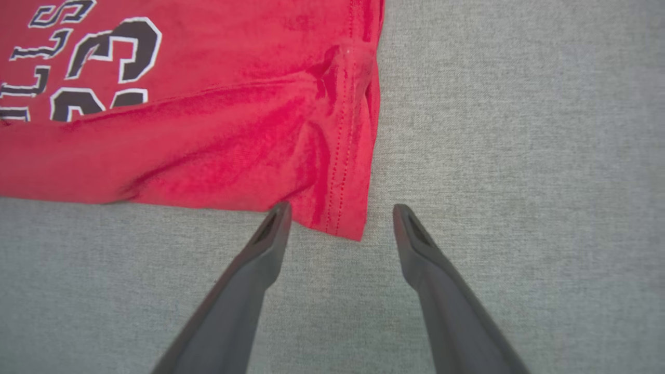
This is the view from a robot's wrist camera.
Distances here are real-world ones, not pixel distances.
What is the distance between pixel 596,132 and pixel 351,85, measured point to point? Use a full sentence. The direct distance between pixel 596,132 and pixel 351,85 works out to 12.7 centimeters.
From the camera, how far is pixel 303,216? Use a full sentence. Pixel 303,216 has a depth from the camera of 13.5 centimeters.
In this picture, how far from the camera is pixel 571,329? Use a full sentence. Judging by eye, pixel 571,329 is 11.7 centimeters from the camera.
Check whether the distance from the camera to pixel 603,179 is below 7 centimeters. No
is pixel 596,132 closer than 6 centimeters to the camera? No
